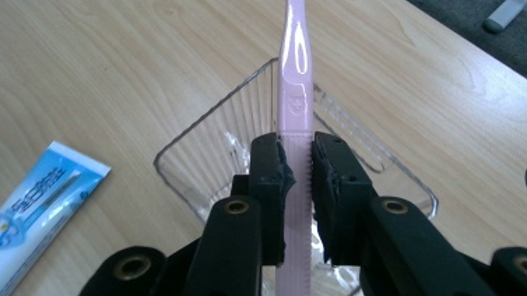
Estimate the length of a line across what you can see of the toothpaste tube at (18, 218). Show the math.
True span ≈ 4.4 cm
Opposite edges: (2, 205), (48, 242)
Apparent span = sqrt((48 - 2)^2 + (242 - 205)^2) = 59 px
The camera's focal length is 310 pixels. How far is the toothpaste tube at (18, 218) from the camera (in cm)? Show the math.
Distance = focal length * true span / apparent span = 310 * 4.4 / 59 = 23.1 cm
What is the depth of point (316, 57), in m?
0.31
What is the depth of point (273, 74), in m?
0.17
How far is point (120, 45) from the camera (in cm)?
31.3
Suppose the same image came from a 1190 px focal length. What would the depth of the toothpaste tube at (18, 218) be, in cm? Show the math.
Distance = focal length * true span / apparent span = 1190 * 4.4 / 59 = 88.7 cm
